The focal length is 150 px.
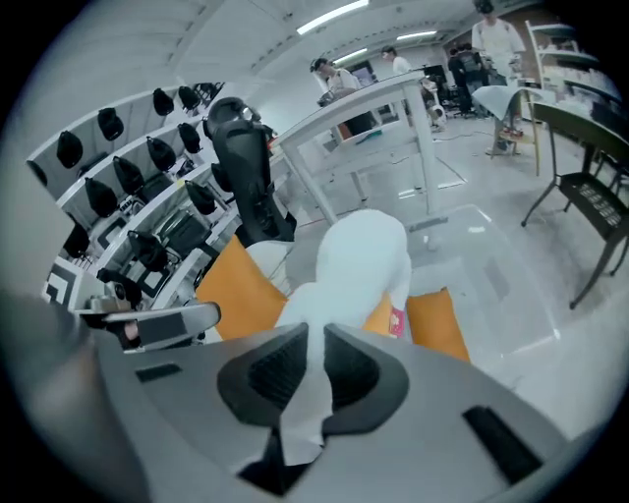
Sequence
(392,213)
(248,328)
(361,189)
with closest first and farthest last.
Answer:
(248,328)
(392,213)
(361,189)

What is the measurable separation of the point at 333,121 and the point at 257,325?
0.802m

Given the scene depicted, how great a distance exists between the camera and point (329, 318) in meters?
0.112

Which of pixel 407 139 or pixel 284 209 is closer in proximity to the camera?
pixel 407 139

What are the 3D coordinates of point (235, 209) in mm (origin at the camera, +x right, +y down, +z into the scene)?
(-649, -332, 1053)

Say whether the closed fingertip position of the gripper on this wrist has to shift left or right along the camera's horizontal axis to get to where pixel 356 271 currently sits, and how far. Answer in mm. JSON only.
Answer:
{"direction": "right", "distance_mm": 40}

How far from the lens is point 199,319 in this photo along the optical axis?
0.109 meters

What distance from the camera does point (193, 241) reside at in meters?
0.612

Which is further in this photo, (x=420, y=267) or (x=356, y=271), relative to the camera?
(x=420, y=267)

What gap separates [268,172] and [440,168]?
5.187 feet

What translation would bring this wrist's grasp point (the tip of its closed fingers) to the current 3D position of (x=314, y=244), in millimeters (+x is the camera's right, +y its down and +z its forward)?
(-7, -87, 531)

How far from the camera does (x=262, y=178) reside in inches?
31.88

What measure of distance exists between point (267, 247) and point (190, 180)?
30.16 inches

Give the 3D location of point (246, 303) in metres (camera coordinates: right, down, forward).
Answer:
(-0.290, 0.206, 0.547)

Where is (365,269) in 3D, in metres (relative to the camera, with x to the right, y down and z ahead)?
(0.041, 0.015, 0.125)

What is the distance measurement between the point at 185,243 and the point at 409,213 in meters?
1.583

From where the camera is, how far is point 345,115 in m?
0.384

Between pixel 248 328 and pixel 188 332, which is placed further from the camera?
pixel 248 328

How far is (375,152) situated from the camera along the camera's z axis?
47.7 cm

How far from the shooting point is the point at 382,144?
1.629 ft

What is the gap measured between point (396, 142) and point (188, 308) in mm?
703

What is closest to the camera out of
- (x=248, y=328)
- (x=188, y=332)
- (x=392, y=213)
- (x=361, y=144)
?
(x=188, y=332)

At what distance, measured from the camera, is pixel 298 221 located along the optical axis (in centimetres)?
180.2

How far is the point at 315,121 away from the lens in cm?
41.7

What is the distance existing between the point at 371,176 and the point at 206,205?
67.84 inches

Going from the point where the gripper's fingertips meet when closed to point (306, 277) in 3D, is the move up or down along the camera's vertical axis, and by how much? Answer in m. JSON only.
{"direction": "down", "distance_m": 0.053}

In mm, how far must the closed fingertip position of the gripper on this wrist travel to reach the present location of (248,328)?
562
